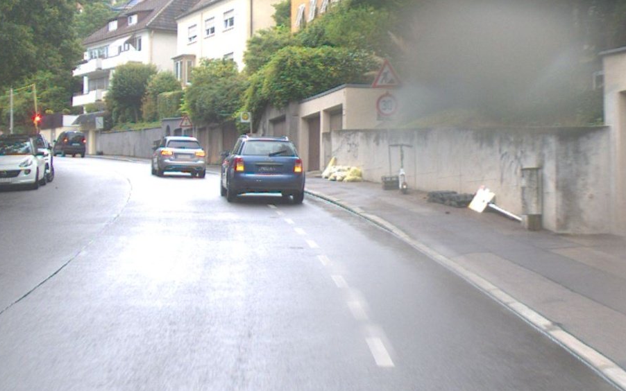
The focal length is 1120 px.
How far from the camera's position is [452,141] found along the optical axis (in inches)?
969

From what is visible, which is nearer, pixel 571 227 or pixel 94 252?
pixel 94 252

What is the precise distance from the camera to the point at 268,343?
331 inches

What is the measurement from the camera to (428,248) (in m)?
15.6

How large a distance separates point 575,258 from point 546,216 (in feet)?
12.8

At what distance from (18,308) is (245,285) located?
2.52 m

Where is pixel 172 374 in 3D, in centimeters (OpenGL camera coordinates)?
(-90, -110, -737)

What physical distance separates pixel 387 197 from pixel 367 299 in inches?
575

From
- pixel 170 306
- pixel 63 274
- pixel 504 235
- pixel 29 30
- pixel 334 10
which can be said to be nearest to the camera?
pixel 170 306

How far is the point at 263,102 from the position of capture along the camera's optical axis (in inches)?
2048

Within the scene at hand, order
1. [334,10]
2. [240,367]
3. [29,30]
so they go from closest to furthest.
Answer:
[240,367] < [29,30] < [334,10]

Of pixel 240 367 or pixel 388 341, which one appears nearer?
pixel 240 367

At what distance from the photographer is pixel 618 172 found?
16971 mm

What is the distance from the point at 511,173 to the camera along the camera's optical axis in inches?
786

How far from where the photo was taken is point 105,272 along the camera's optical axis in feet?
41.1

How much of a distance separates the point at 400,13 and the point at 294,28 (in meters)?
14.4

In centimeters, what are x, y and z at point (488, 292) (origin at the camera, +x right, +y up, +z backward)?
(181, -95, -1156)

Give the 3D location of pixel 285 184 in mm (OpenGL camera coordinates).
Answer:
(-596, 232, -24435)

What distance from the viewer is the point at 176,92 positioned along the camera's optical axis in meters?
77.3

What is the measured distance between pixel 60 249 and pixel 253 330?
6.42 metres

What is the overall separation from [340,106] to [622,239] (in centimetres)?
2676

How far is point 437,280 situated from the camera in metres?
12.4

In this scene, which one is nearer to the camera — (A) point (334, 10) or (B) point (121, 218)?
(B) point (121, 218)
